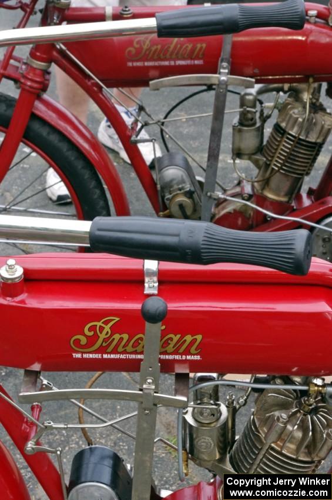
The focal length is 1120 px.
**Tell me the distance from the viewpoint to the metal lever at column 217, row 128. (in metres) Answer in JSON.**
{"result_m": 2.1}

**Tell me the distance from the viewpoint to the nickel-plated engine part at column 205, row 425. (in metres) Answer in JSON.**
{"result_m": 1.6}

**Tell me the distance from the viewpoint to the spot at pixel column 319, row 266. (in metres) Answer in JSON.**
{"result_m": 1.5}

